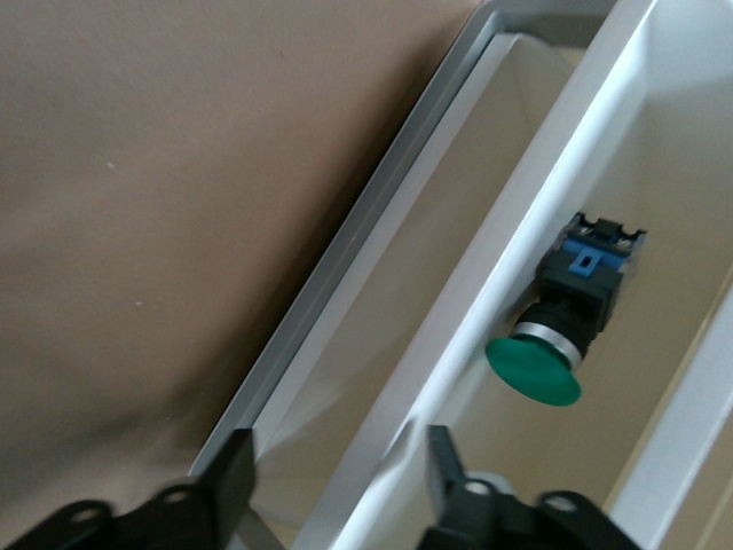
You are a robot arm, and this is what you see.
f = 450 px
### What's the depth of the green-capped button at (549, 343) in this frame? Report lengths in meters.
Roughly 0.170 meters

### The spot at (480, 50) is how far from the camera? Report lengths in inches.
Roughly 8.1 inches

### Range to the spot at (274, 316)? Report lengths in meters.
Roughly 0.210 meters

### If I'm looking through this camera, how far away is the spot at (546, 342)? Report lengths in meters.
Roughly 0.171 meters

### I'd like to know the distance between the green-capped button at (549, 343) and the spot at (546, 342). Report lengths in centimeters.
Roughly 0.1 centimeters

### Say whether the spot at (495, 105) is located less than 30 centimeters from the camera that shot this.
Yes

